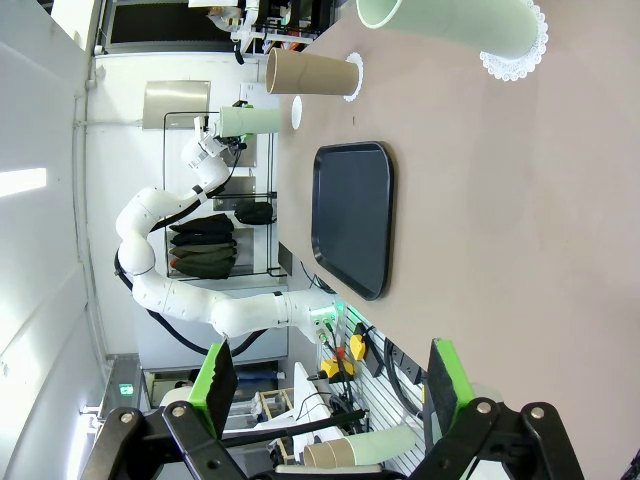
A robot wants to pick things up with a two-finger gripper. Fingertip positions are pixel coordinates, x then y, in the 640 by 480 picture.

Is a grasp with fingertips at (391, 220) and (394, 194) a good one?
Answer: No

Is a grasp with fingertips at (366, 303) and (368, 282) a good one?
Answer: Yes

